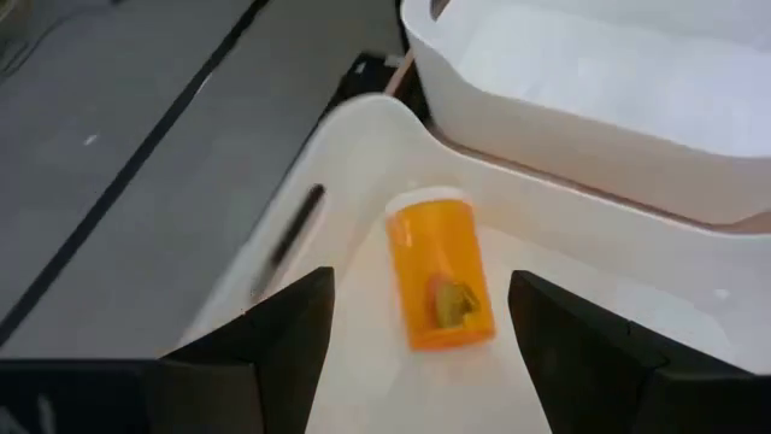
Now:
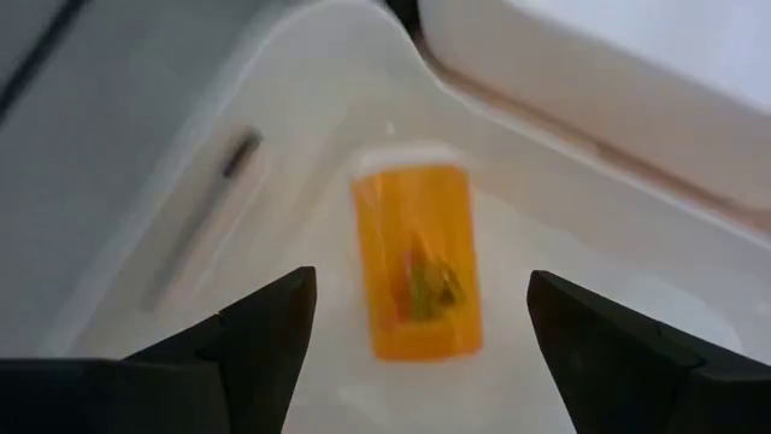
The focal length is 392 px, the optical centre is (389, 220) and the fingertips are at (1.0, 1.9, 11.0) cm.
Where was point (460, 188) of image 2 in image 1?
[467, 217]
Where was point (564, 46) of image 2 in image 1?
[532, 117]
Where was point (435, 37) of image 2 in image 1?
[442, 123]
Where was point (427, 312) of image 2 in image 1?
[451, 320]
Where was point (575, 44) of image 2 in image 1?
[539, 115]
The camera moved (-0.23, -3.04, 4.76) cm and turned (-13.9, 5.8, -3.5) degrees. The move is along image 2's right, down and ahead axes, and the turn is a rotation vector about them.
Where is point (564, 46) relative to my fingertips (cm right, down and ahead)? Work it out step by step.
Match in image 1: (532, 117)
Lens distortion: small
With the camera's turn undone = (532, 117) rotated by (13.9, -5.8, 3.5) degrees = (509, 20)
Disparity in x = 509 - 564 = -55 px
Pixels from centre = 509 - 389 = 120 px
Depth = (focal length * move right - pixels from centre * move ahead) / disparity = (392 * (-0.23) - 120 * 4.76) / (-55) = (-90.16 - 571.2) / (-55) = -661.36 / (-55) = 12.0 cm
Right of the camera = (x - centre x) * depth / focal length = (564 - 389) * 12.0 / 392 = 5.4 cm
Down from the camera = (y - centre y) * depth / focal length = (46 - 220) * 12.0 / 392 = -5.3 cm
Offset = (right, down, depth) - fingertips = (5.4, -5.3, 12.0) - (1.0, 1.9, 11.0) = (4.4, -7.2, 1.0) cm
Between the fingers? no
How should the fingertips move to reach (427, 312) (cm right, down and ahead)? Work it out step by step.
Match in image 1: (451, 320)
Lens distortion: small
With the camera's turn undone = (451, 320) rotated by (13.9, -5.8, 3.5) degrees = (406, 225)
Disparity in y = 225 - 312 = -87 px
Pixels from centre = 225 - 220 = 5 px
Depth = (focal length * move down - pixels from centre * move ahead) / disparity = (392 * (-3.04) - 5 * 4.76) / (-87) = (-1191.68 - 23.8) / (-87) = -1215.48 / (-87) = 14.0 cm
Right of the camera = (x - centre x) * depth / focal length = (427 - 389) * 14.0 / 392 = 1.4 cm
Down from the camera = (y - centre y) * depth / focal length = (312 - 220) * 14.0 / 392 = 3.3 cm
Offset = (right, down, depth) - fingertips = (1.4, 3.3, 14.0) - (1.0, 1.9, 11.0) = (0.4, 1.4, 3.0) cm
Between the fingers? no
